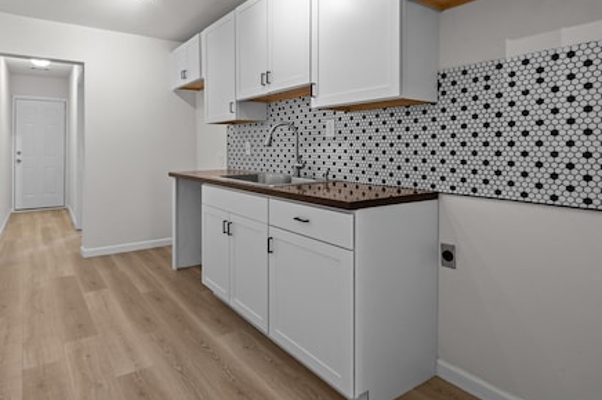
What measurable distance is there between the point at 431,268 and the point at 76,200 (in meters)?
4.96

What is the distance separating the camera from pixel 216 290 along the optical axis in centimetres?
281

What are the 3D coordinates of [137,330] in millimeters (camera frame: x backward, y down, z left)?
(-2402, 828, 1056)

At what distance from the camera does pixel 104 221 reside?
13.0 feet

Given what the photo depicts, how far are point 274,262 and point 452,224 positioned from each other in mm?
935

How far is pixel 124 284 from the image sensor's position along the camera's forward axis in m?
3.16

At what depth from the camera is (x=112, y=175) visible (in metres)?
3.98

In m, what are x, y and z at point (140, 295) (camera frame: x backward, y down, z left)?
(-2.94, 0.75, 1.28)

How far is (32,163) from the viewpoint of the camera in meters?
6.32

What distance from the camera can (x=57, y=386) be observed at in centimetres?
182

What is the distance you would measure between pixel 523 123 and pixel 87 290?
3164mm

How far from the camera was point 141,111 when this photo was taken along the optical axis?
410 centimetres

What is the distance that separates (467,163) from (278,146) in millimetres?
1626

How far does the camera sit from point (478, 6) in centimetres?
180

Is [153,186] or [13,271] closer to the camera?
[13,271]

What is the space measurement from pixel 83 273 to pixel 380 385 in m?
2.82

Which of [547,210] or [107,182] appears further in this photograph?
[107,182]

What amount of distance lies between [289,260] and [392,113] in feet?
3.32

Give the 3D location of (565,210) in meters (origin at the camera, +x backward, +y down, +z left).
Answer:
(-1.64, 0.03, -1.01)

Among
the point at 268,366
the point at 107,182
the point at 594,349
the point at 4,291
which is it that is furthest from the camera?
the point at 107,182

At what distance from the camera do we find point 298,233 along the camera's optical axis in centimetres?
197

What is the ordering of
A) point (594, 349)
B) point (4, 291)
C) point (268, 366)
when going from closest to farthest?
point (594, 349) → point (268, 366) → point (4, 291)

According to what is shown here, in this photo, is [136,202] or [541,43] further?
[136,202]
